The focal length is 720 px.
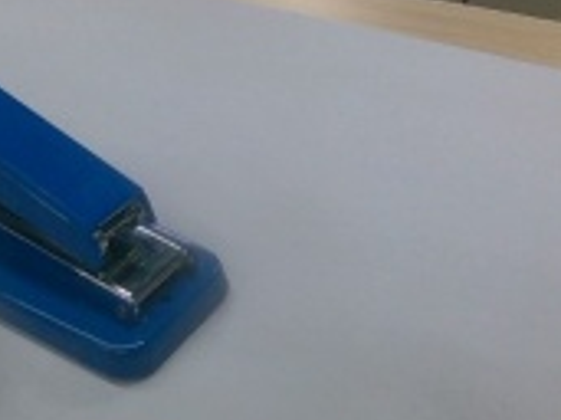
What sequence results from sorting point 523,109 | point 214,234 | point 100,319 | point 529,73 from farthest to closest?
point 529,73 → point 523,109 → point 214,234 → point 100,319

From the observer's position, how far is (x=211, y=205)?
247 millimetres

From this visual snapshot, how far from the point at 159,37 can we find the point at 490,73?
0.156 metres

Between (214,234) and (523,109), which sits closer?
(214,234)

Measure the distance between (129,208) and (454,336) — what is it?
0.096 m

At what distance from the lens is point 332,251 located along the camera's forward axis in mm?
230

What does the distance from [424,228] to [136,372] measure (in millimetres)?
108

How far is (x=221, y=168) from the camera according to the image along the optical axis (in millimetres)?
265

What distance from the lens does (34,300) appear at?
0.194 metres

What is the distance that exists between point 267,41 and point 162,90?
0.218 feet

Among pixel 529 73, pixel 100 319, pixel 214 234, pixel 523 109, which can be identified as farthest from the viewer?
pixel 529 73

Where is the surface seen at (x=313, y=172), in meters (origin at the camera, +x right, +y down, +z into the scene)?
(0.011, -0.014, 0.265)

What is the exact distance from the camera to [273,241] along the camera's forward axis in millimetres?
234

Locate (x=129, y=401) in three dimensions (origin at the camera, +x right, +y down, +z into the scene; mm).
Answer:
(-40, 50, 181)

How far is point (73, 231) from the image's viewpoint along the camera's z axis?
18.3cm

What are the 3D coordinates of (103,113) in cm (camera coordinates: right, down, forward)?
(-7.5, -4.1, 29.5)

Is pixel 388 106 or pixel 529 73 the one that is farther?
pixel 529 73

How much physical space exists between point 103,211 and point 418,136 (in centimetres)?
14.3

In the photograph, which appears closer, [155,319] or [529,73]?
[155,319]

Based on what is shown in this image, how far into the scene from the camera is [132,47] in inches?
13.57

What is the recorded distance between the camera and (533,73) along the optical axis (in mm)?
325

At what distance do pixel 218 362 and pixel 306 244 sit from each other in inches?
2.21

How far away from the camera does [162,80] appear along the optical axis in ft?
1.042
